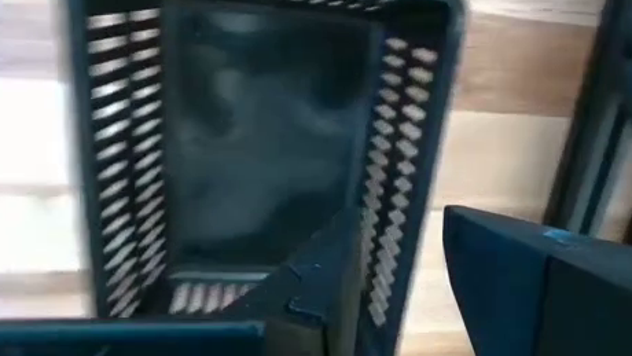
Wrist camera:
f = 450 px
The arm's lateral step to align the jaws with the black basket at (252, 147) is six centimetres left.
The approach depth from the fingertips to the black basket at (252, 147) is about nine centimetres.
